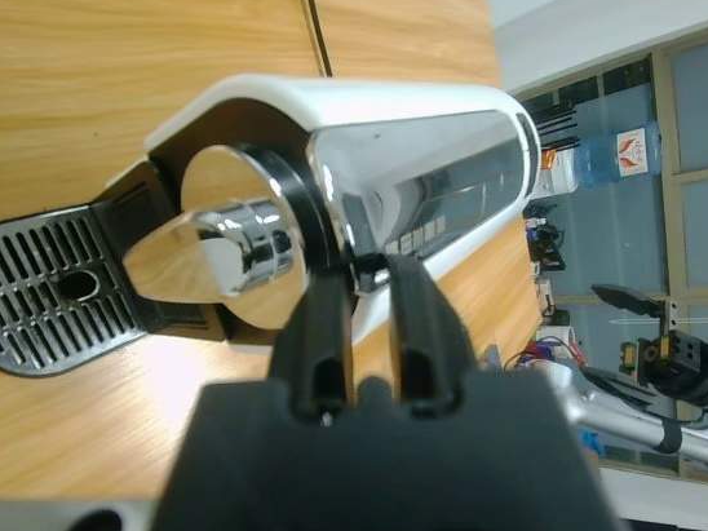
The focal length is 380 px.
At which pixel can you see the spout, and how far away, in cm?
[240, 243], 11.4 cm

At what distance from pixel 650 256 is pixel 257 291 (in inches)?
105.37

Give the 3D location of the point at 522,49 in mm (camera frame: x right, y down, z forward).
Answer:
(900, -1146, 2132)

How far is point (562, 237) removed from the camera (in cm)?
238.2

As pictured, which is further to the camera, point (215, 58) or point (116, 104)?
point (215, 58)

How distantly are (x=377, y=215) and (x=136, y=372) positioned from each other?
21.8 centimetres

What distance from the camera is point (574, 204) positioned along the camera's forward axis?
2330 mm

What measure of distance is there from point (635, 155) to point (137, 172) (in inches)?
88.27

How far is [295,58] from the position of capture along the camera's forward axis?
1.298 ft

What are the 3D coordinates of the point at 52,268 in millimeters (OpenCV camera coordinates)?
(-162, 2, 207)

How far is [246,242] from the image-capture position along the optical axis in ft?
0.37

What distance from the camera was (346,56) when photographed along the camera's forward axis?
18.05 inches

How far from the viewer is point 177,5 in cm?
30.6

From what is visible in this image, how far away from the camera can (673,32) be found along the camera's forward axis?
1.76m

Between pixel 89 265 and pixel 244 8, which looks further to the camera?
pixel 244 8

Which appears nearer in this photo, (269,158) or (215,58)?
(269,158)

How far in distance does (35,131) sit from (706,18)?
96.78 inches

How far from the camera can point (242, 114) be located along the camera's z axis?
0.12m
